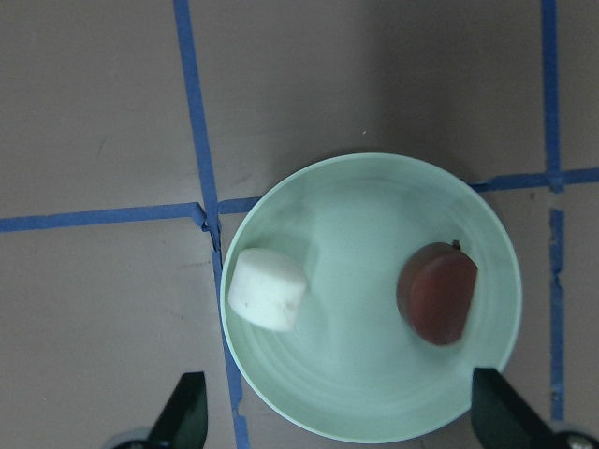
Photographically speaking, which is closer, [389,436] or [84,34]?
[84,34]

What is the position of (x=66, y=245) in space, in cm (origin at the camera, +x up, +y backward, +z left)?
(-1.4, -30.9, 16.8)

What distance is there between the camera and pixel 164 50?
286mm

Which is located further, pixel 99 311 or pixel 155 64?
pixel 99 311

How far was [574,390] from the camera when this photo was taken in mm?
323

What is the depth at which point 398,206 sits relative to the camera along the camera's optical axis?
0.29 meters

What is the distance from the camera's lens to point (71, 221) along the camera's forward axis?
0.31 meters

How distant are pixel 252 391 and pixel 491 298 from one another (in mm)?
186

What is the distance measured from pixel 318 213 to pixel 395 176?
5.6 cm

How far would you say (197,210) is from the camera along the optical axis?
11.98 inches

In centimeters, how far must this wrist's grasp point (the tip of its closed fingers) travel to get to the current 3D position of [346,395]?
17.1

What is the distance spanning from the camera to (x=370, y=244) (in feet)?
0.99

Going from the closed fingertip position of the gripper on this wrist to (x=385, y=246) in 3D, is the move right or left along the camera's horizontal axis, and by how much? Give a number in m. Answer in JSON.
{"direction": "right", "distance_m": 0.045}

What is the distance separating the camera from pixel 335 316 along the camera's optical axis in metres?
0.31

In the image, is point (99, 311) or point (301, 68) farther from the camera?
point (99, 311)

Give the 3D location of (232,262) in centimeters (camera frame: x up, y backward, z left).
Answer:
(-2.4, -28.3, 4.5)

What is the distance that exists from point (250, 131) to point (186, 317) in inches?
5.61

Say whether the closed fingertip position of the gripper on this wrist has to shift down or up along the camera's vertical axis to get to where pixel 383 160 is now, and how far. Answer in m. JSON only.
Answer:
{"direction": "up", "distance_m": 0.099}

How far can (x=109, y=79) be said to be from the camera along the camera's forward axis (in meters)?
0.29

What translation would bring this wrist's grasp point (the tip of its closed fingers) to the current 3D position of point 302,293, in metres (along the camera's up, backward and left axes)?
(0.016, -0.106, 0.012)

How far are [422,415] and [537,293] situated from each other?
12.0 centimetres

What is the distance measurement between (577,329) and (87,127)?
14.78 inches

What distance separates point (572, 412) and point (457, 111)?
0.793ft

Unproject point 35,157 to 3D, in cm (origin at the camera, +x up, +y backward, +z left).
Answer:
(4.7, -29.9, 18.4)

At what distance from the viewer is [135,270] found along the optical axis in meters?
0.31
